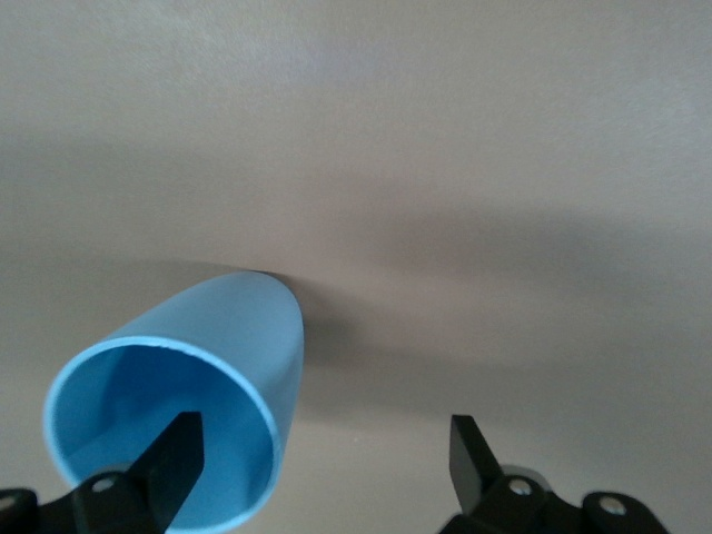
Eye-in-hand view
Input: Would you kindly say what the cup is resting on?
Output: A plain greyish surface.
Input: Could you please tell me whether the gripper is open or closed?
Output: It is open.
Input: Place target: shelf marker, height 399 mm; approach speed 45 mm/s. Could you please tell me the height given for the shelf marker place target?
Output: The height given for the shelf marker is 399 mm.
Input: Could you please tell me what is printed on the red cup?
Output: The cup is actually blue, with no visible print.
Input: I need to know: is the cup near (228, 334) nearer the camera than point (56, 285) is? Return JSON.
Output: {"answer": true}
